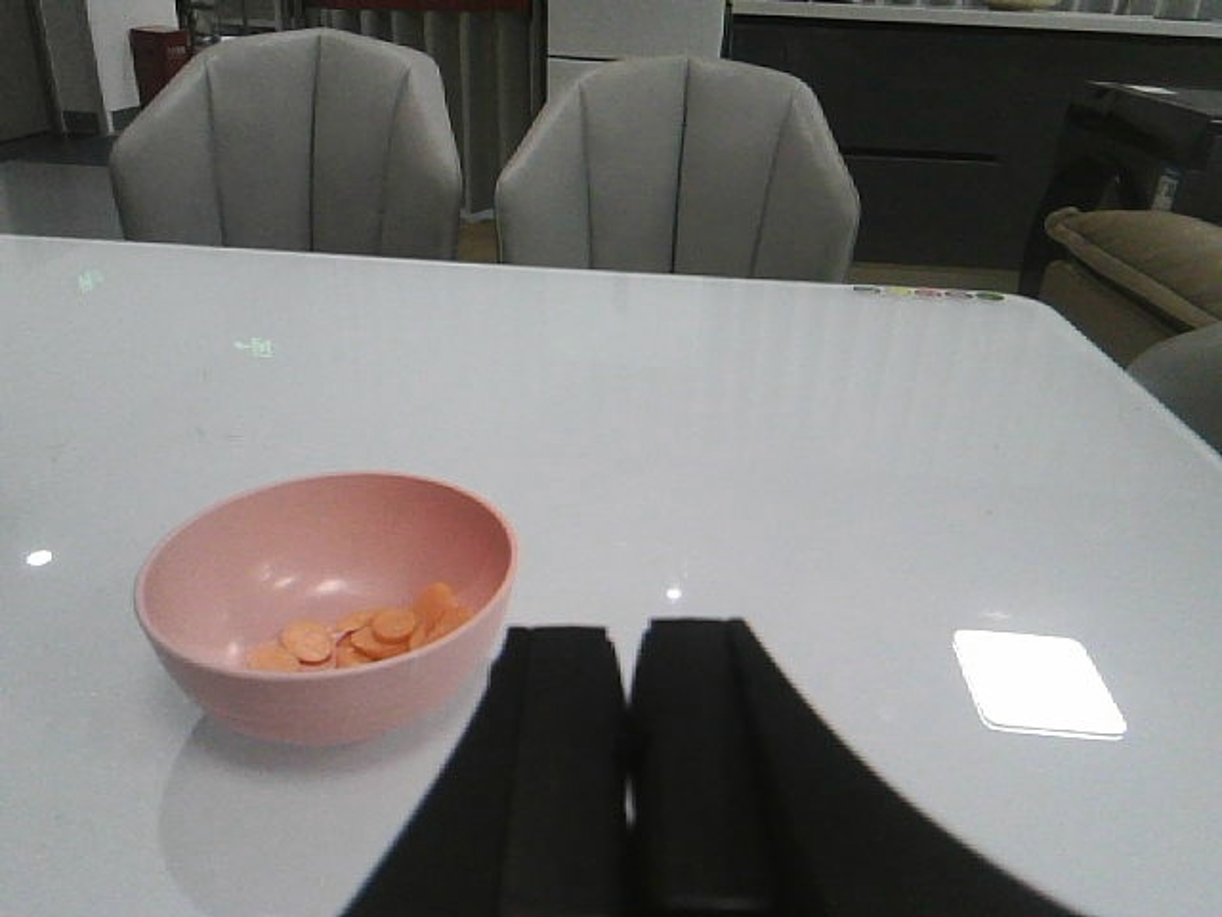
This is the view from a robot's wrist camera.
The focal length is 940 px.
the bowl seen at <316, 549> measured width:
0.123 metres
